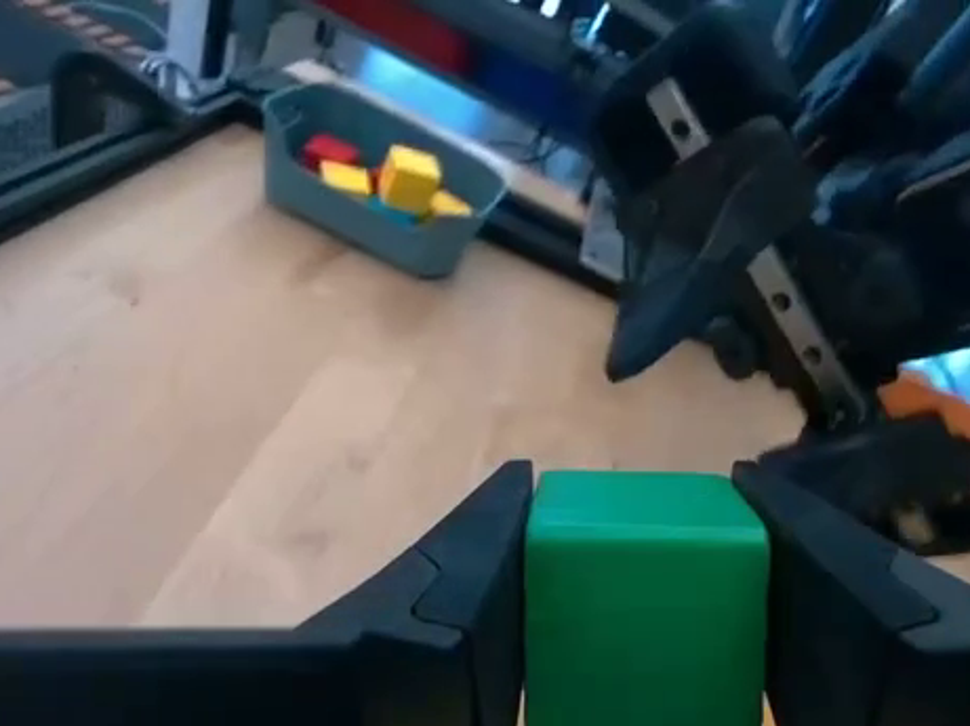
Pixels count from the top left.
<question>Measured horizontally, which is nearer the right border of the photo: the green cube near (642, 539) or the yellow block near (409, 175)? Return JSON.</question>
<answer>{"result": "the green cube"}</answer>
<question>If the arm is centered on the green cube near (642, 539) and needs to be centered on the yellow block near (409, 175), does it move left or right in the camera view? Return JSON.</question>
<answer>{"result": "left"}</answer>
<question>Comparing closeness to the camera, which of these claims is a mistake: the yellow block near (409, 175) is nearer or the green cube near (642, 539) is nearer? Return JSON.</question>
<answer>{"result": "the yellow block is nearer"}</answer>
